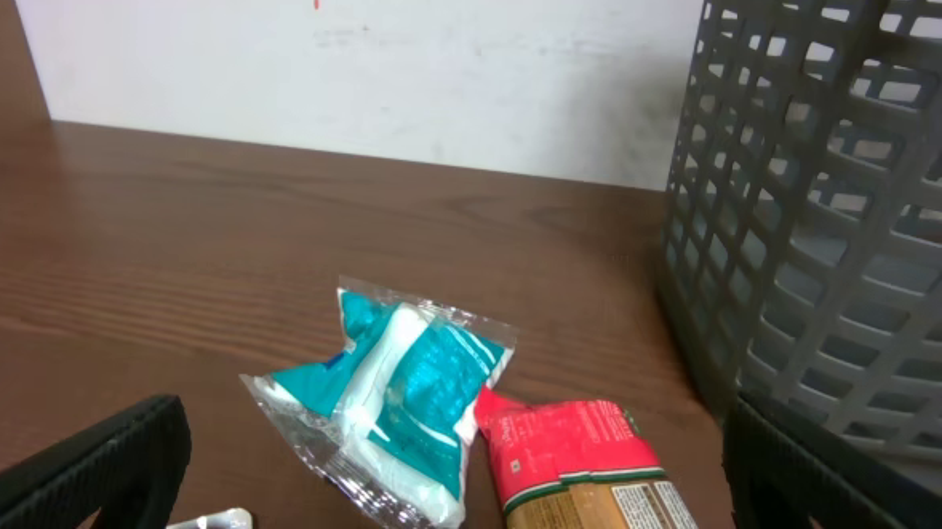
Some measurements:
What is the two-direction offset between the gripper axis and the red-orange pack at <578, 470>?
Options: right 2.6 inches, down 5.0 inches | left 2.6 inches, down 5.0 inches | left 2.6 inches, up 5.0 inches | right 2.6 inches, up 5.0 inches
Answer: right 2.6 inches, down 5.0 inches
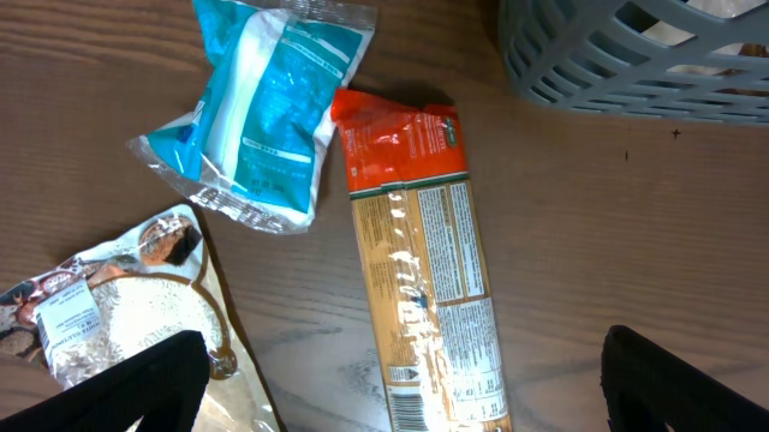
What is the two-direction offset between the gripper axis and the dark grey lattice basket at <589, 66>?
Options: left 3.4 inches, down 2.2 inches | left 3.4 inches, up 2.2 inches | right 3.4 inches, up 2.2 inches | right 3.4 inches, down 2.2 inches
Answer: right 3.4 inches, up 2.2 inches
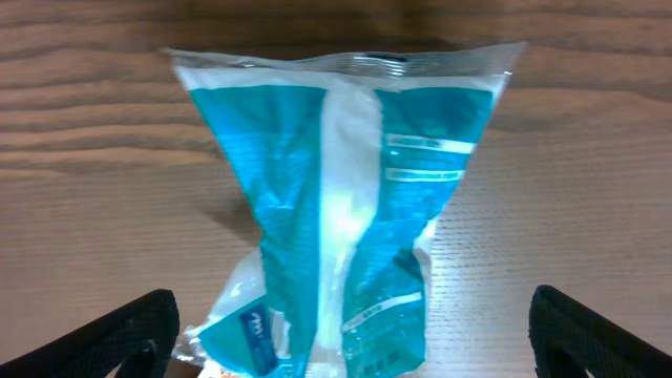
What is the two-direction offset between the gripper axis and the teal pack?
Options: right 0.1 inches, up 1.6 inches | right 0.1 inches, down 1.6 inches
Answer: right 0.1 inches, up 1.6 inches
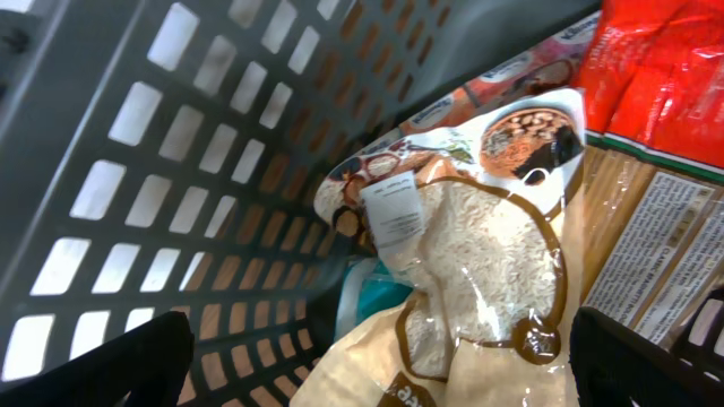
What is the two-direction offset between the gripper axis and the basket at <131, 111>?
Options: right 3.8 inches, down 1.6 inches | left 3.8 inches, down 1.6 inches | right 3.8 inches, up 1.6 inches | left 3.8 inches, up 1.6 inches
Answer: left 3.8 inches, up 1.6 inches
